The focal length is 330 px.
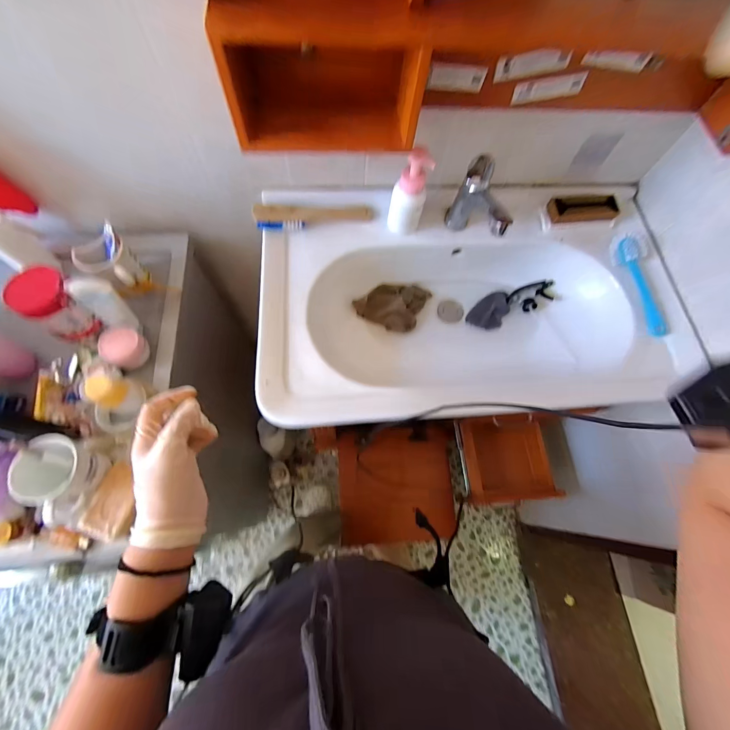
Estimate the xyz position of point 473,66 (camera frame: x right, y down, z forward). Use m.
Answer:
(0.160, -0.438, 0.491)

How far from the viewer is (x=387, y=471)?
101.2cm

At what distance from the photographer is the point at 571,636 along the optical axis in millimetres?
1109

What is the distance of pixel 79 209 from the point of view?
670 mm

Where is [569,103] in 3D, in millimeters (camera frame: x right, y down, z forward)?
(334, -428, 547)

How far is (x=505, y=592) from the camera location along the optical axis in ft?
3.853

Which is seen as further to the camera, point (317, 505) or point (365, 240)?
point (317, 505)

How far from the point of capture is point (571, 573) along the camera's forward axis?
1180 mm

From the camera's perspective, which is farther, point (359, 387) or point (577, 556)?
point (577, 556)

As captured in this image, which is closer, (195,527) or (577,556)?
(195,527)

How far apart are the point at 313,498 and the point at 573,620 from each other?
38.31 inches

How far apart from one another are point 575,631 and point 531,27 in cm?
157.4

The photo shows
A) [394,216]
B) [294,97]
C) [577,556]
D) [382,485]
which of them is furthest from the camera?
[577,556]

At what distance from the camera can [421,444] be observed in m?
1.017

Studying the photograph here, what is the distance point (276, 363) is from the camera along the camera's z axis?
0.569 m

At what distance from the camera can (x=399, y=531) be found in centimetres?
97.7

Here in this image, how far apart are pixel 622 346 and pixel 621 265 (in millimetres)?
162

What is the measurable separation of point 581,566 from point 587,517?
1.328ft

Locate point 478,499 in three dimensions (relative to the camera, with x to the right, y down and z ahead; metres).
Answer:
(0.292, 0.344, 0.859)

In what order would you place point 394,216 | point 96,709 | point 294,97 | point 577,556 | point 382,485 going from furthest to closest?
1. point 577,556
2. point 382,485
3. point 394,216
4. point 294,97
5. point 96,709

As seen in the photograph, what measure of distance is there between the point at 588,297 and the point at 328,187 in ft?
1.912

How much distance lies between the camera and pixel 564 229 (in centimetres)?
69.7

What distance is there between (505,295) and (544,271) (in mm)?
97
